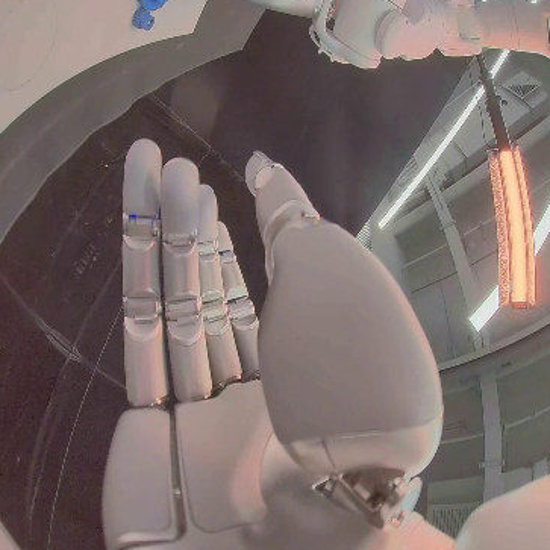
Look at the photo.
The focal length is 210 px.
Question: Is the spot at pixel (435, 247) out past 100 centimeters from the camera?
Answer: yes

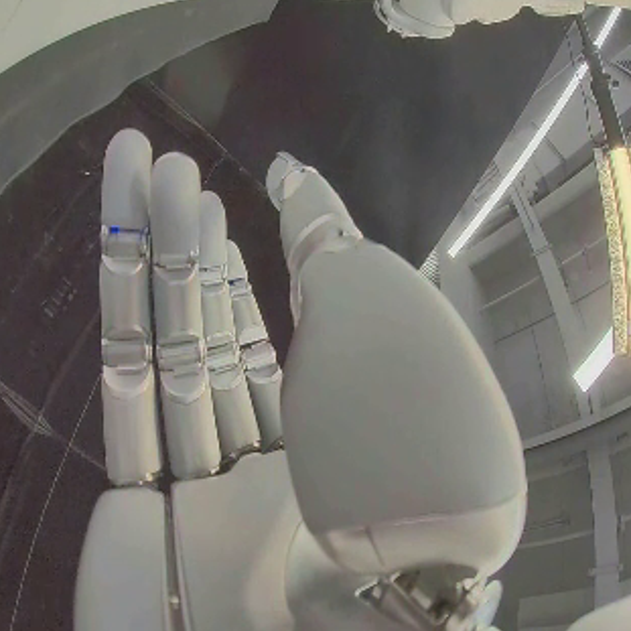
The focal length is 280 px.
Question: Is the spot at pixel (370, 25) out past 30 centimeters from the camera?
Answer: yes

